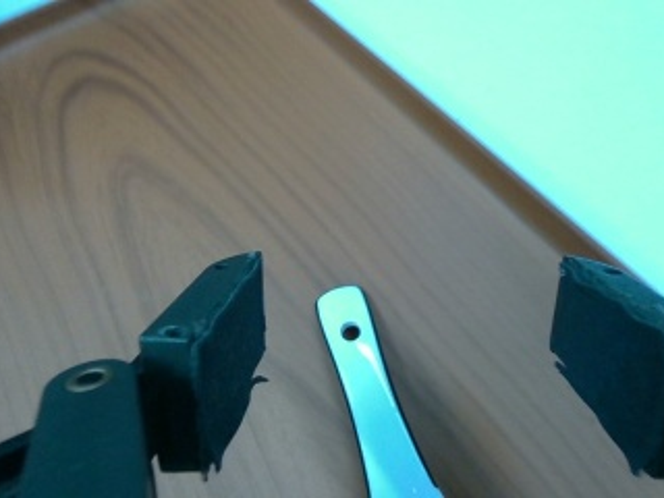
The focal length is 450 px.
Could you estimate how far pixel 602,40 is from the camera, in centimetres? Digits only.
21.2
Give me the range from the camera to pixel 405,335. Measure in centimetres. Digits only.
15.2
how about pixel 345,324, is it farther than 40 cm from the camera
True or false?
false
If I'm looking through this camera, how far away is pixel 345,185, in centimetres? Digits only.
18.5
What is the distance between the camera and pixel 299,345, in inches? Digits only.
6.1
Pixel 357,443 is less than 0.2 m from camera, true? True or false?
true
